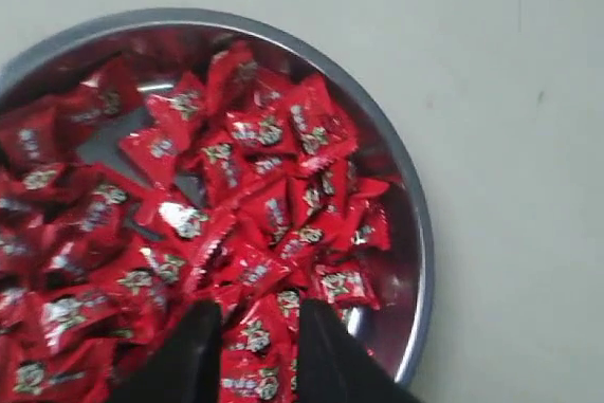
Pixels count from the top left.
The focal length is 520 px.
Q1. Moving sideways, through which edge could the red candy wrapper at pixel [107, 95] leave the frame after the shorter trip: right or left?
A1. left

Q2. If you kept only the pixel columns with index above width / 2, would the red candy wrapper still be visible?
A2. no

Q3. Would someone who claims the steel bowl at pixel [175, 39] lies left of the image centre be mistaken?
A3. no

